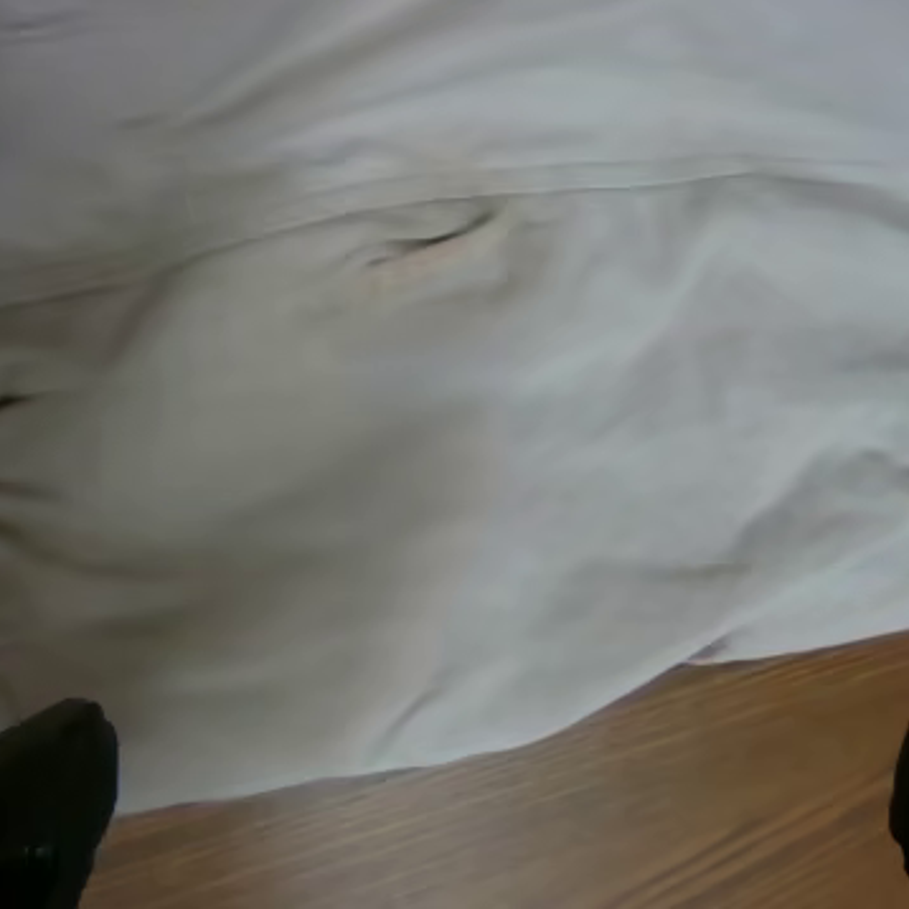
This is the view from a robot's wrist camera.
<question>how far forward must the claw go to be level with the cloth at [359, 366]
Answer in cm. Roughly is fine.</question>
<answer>approx. 17cm</answer>
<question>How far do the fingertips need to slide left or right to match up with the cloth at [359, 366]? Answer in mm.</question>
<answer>left by 47mm</answer>
